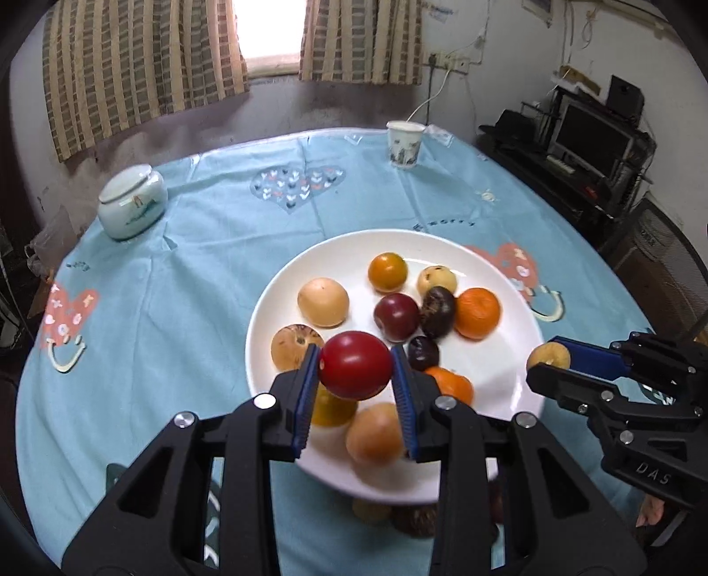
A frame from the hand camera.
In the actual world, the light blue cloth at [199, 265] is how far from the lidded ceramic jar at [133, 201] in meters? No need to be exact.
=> ~0.18 m.
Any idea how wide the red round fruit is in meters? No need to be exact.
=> ~0.03 m.
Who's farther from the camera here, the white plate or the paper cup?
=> The paper cup.
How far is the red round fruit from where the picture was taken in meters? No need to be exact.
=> ~0.10 m.
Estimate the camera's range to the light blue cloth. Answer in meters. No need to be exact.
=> ~0.29 m.
